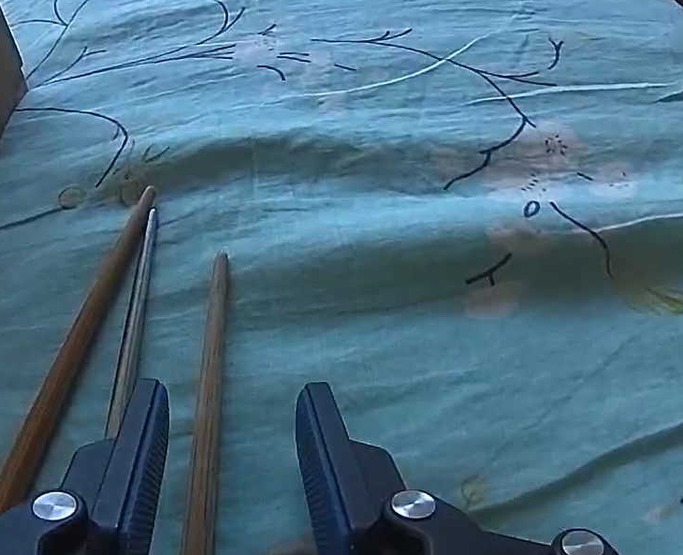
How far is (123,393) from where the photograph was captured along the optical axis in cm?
13.9

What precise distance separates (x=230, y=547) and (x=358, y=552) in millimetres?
54

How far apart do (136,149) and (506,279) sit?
13.3 centimetres

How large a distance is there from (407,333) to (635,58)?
0.568 feet

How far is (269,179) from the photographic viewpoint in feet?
0.597

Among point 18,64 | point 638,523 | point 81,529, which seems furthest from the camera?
point 18,64

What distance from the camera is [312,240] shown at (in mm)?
167

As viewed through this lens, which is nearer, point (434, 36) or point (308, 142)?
point (308, 142)

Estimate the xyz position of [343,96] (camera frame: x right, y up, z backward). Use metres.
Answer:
(0.002, 0.066, -0.205)

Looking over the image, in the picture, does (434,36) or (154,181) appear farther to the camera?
(434,36)

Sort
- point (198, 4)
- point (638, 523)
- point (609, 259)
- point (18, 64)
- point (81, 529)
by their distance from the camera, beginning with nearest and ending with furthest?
point (81, 529) < point (638, 523) < point (609, 259) < point (18, 64) < point (198, 4)

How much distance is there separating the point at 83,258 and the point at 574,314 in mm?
147

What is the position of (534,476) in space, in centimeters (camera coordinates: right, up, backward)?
(4.7, -4.6, -12.5)

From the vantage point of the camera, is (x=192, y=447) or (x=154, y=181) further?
(x=154, y=181)

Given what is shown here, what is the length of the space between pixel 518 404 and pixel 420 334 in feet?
0.104

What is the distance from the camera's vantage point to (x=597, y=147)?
0.611 ft

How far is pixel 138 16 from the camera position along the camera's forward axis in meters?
0.255

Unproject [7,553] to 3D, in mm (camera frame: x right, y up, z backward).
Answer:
(-41, -37, -59)

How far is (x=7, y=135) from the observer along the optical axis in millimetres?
210

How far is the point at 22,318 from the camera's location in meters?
0.155

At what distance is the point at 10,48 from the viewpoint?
0.705 ft

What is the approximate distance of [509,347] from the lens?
14.5 centimetres

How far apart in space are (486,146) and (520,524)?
0.120m
